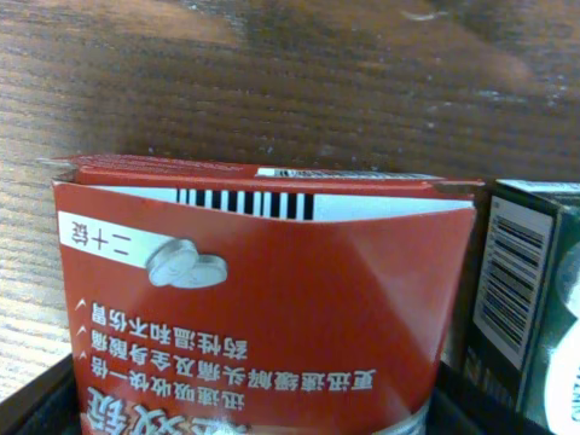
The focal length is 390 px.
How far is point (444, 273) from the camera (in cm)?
6.1
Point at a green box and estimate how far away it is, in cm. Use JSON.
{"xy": [545, 331], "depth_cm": 7.1}
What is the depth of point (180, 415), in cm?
6.5
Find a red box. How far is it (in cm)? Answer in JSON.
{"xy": [261, 278], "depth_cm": 5.8}
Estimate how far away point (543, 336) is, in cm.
7.2
